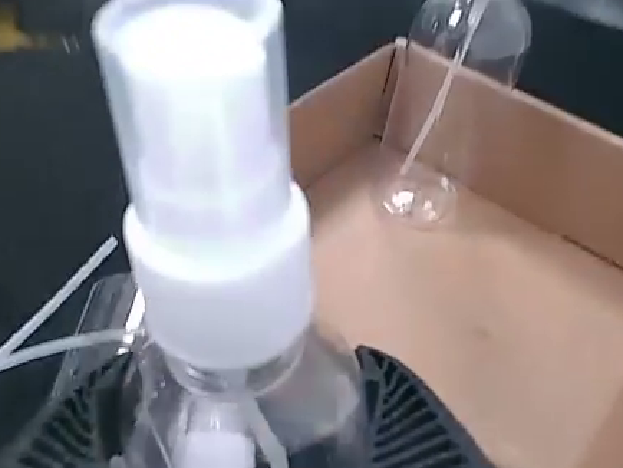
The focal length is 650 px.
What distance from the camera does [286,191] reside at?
8.9cm

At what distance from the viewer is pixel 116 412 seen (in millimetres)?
110

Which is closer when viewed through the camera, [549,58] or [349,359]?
[349,359]

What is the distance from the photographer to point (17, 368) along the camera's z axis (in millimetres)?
211

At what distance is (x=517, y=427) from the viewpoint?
213 mm

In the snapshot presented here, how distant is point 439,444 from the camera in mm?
99

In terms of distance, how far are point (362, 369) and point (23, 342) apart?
0.148m

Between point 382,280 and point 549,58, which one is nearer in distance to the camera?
point 382,280

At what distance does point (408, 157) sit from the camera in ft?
0.921

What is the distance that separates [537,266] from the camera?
26.0 cm

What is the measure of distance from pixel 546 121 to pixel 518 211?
1.60 inches

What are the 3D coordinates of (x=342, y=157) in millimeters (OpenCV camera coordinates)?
(13, -34, 290)

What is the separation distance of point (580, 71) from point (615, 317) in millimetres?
169

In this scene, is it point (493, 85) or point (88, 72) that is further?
point (88, 72)

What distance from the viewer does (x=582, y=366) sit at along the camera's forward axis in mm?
232

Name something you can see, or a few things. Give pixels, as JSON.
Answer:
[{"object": "clear bottle", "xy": [228, 411]}]

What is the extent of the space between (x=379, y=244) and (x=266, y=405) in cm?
16.2

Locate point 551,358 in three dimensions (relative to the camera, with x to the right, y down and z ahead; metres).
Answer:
(0.083, 0.043, 0.233)
